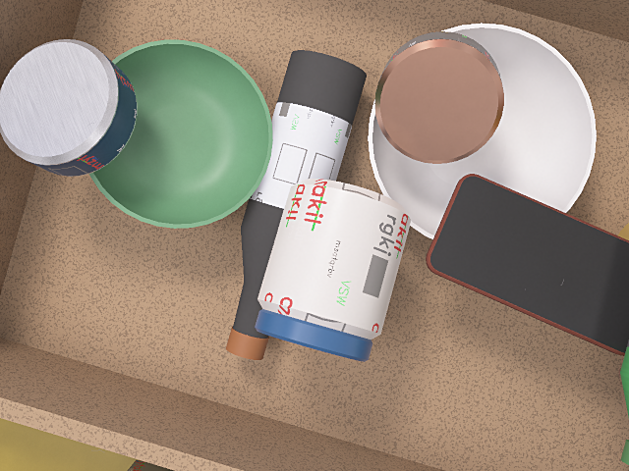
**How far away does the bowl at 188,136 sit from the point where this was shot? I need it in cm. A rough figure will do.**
49 centimeters

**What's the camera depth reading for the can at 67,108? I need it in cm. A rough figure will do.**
41 centimeters

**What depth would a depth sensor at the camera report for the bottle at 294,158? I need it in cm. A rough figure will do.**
47 centimeters

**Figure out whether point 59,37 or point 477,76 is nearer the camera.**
point 477,76

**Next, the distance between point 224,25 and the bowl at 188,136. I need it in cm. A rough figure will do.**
10 centimeters

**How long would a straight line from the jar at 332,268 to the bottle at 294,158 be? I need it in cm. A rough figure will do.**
11 centimeters

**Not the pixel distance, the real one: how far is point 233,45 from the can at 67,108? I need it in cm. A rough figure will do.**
17 centimeters

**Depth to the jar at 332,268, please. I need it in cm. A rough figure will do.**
39 centimeters

